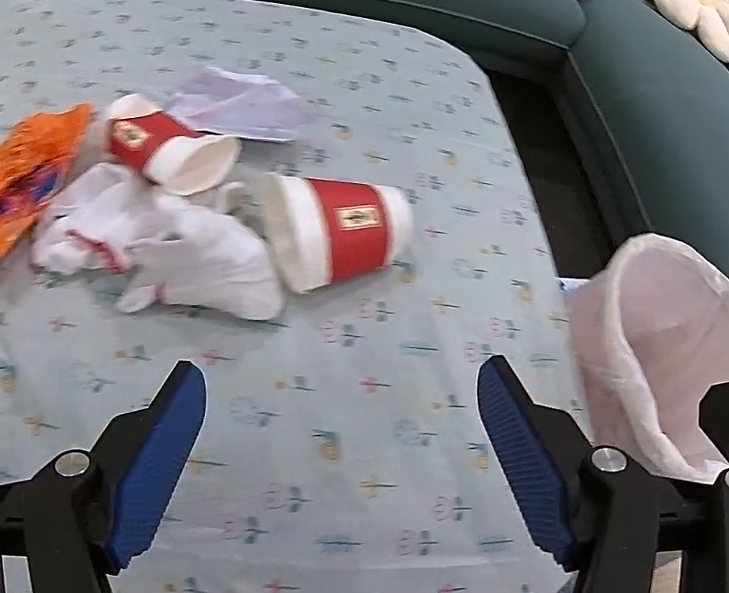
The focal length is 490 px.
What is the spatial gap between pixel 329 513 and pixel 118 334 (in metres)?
0.162

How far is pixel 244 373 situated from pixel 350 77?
0.312 m

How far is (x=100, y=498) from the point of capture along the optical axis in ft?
0.234

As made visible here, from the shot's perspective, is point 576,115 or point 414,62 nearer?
point 414,62

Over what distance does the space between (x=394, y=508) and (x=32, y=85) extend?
1.470 feet

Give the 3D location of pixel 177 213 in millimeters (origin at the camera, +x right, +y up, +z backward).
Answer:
(-103, 44, -252)

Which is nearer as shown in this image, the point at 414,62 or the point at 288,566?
the point at 288,566

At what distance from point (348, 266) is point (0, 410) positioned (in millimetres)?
237

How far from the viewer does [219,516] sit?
0.238m

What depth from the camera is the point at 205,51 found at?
411mm

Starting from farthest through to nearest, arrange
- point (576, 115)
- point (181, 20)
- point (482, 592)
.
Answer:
point (576, 115)
point (181, 20)
point (482, 592)

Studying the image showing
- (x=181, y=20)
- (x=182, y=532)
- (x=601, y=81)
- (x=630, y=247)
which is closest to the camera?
(x=182, y=532)

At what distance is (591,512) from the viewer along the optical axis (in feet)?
0.244

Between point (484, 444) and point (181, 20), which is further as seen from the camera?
point (181, 20)

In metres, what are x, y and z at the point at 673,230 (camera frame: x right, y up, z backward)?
(0.499, 0.089, -0.666)

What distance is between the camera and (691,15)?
40.14 inches

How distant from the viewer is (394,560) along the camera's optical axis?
0.251 metres

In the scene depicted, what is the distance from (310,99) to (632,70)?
29.91 inches

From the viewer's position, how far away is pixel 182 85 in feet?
1.245

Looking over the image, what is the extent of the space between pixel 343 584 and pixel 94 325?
0.687ft

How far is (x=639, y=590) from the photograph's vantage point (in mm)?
54

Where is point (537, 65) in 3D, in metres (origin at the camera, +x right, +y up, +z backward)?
(0.409, 0.522, -0.988)

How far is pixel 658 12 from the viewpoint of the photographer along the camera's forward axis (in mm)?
1070
